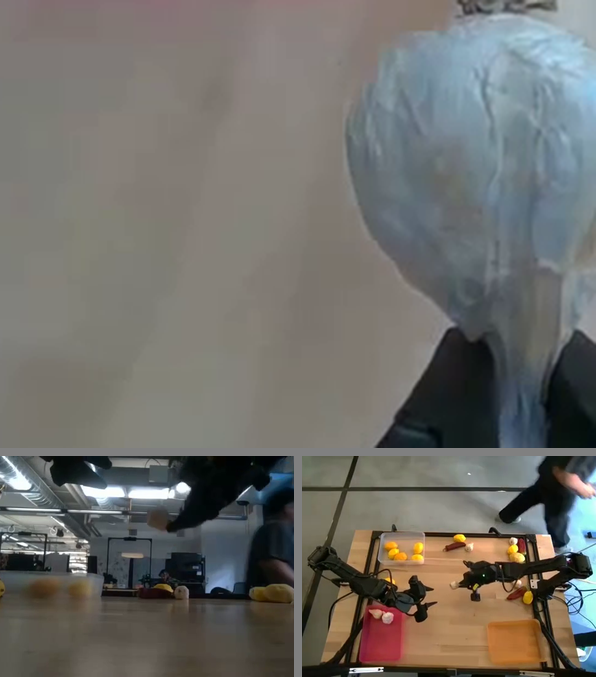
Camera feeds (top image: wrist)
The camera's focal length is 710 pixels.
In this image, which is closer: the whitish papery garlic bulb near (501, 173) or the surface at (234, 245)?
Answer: The whitish papery garlic bulb near (501, 173)
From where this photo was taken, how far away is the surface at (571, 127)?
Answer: ~0.077m
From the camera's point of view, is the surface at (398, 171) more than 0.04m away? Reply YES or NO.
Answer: YES
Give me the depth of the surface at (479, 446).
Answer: ~0.067m
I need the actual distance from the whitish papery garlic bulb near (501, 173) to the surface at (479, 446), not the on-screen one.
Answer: ~0.031m
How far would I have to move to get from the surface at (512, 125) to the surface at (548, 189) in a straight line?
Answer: ~0.008m
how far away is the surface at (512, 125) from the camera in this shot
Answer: ~0.079m
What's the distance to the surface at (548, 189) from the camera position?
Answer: ~0.078m
